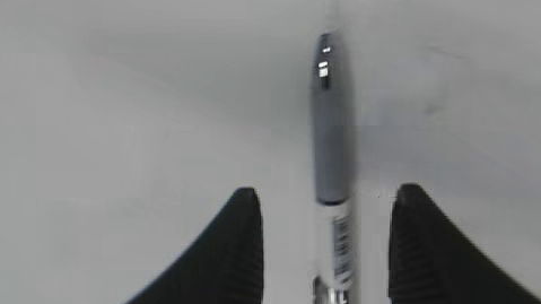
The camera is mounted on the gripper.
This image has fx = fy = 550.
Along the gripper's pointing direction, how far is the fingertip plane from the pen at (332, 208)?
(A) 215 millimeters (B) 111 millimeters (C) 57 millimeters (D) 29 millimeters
C
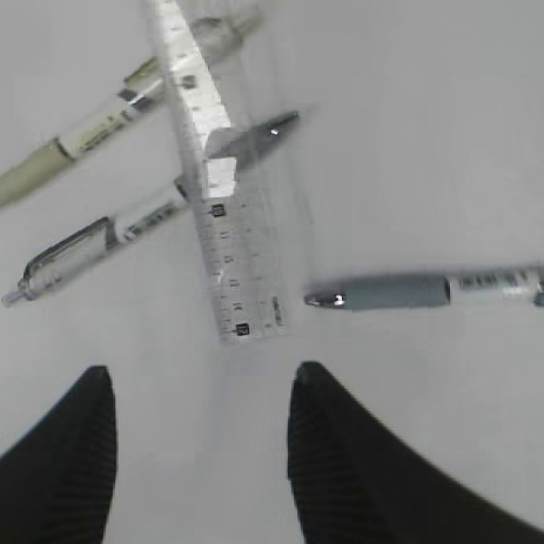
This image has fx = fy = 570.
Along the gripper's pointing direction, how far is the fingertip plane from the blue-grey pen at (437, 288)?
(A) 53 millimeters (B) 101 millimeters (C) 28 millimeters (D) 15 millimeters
B
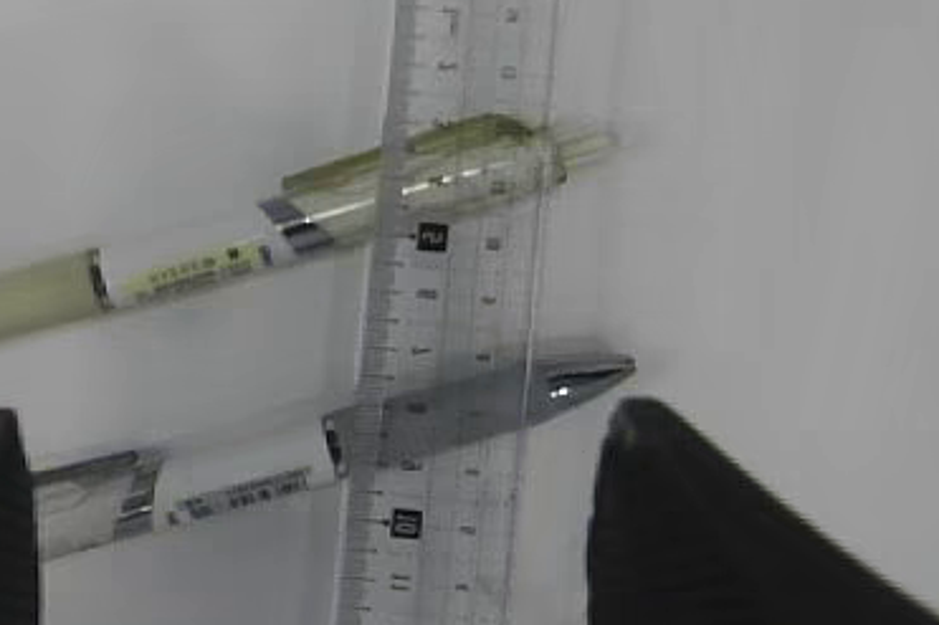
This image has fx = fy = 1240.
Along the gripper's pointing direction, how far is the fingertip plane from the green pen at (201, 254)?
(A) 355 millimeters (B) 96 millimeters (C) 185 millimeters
B
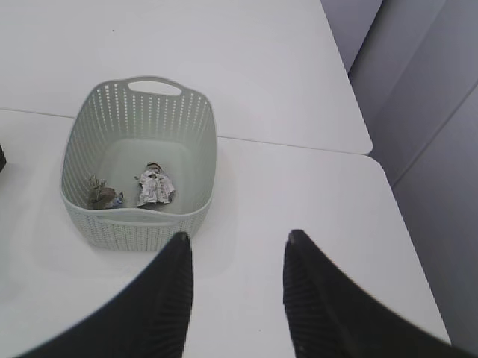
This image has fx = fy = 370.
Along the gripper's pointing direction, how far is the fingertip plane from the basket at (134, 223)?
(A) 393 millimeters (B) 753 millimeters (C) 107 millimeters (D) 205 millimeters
D
